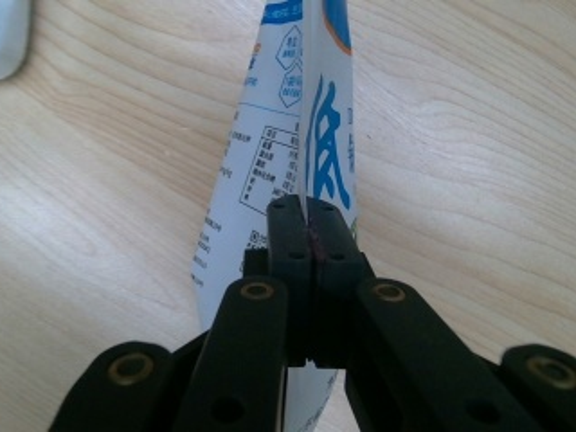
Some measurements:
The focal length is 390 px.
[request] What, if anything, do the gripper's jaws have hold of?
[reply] a printed plastic package
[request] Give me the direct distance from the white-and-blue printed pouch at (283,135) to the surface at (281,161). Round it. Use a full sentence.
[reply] The surface at (281,161) lies at a distance from the white-and-blue printed pouch at (283,135) of about 1 cm.
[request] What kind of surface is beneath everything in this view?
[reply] a light wood-grain surface
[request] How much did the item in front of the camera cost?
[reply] I can't tell its price from the photo.
